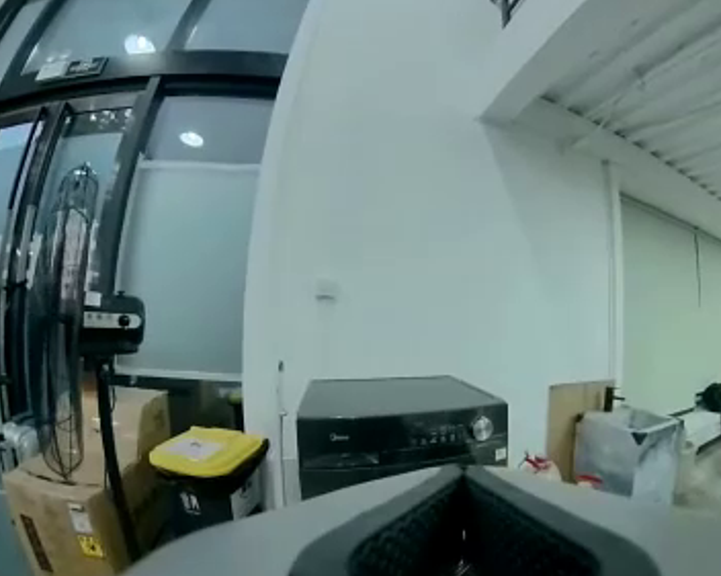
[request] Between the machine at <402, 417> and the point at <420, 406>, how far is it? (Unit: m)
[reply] roughly 0.09 m
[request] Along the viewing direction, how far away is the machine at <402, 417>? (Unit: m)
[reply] roughly 0.75 m
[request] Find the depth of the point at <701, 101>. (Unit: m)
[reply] roughly 1.06 m
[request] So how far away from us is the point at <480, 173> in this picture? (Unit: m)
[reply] roughly 1.68 m
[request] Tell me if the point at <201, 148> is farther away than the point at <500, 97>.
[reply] yes
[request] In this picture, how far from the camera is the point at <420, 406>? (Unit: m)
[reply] roughly 0.81 m
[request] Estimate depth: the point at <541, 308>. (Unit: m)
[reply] roughly 1.64 m
